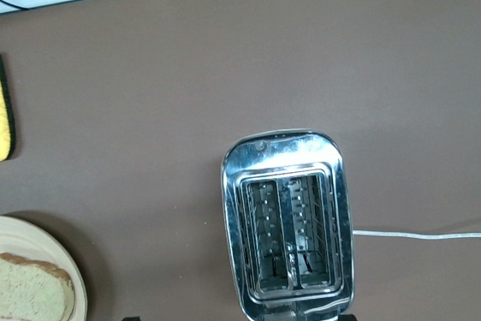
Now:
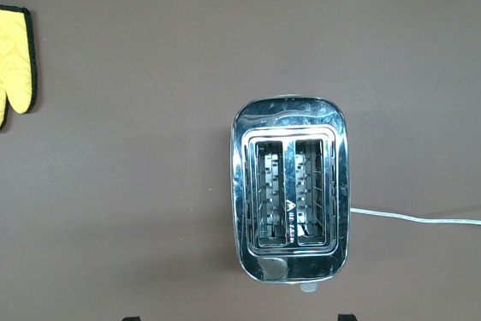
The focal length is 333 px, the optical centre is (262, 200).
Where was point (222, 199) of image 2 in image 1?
[218, 231]
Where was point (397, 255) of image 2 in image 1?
[405, 275]
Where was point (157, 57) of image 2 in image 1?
[137, 91]
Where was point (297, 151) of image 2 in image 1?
[292, 183]
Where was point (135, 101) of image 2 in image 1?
[119, 138]
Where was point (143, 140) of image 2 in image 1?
[131, 178]
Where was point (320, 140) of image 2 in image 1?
[316, 176]
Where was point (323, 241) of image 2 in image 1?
[328, 281]
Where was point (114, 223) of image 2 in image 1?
[108, 266]
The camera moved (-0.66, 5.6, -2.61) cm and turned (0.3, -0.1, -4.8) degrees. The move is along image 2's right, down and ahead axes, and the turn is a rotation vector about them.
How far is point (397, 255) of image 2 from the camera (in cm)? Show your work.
In image 1: (405, 275)
Lens distortion: small
With the camera's turn undone = (405, 275) rotated by (-0.3, 0.1, 4.8) degrees = (399, 289)
Parallax in y = 289 - 255 = 34 px
Pixels from centre = 289 - 200 = 89 px
Depth = (focal length * move down - pixels from centre * move ahead) / parallax = (333 * 5.6 - 89 * (-2.61)) / 34 = (1864.8 - (-232.29)) / 34 = 2097.09 / 34 = 61.7 cm
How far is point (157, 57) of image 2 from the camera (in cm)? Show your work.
In image 1: (137, 91)
Lens distortion: small
With the camera's turn undone = (137, 91) rotated by (-0.3, 0.1, 4.8) degrees = (147, 83)
Parallax in y = 83 - 57 = 26 px
Pixels from centre = 83 - 200 = -117 px
Depth = (focal length * move down - pixels from centre * move ahead) / parallax = (333 * 5.6 - (-117) * (-2.61)) / 26 = (1864.8 - 305.37) / 26 = 1559.43 / 26 = 60.0 cm
